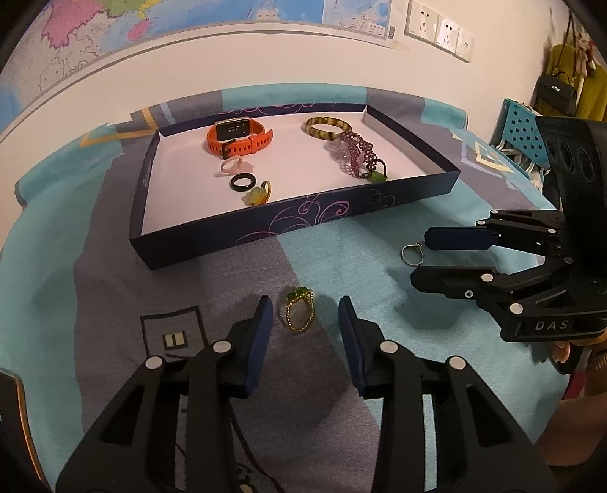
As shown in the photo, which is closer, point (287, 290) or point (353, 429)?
point (353, 429)

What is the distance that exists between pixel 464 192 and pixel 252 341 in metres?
0.279

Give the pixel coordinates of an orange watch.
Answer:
(239, 139)

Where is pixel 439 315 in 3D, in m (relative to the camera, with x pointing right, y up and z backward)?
(0.088, -0.047, -0.131)

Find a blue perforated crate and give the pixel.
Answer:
[521, 128]

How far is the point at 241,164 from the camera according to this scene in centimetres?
19.6

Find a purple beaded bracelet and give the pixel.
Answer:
(356, 155)

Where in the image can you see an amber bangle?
[326,127]

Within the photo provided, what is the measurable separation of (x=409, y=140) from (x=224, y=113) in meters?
0.231

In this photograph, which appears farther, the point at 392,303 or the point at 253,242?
the point at 253,242

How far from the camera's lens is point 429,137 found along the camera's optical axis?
327mm

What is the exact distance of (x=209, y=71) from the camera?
0.818ft

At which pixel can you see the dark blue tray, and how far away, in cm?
(304, 223), 16.5 cm

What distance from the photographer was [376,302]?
0.136m

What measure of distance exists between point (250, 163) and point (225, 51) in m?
0.209

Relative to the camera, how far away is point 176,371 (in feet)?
0.213

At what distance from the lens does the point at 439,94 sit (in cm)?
41.3

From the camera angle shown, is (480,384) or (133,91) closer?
(480,384)

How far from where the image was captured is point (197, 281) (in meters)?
0.134

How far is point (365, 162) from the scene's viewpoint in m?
0.215

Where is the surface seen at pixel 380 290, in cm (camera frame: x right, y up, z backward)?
(4.8, -2.9, -14.1)

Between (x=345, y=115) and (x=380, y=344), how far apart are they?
319 mm
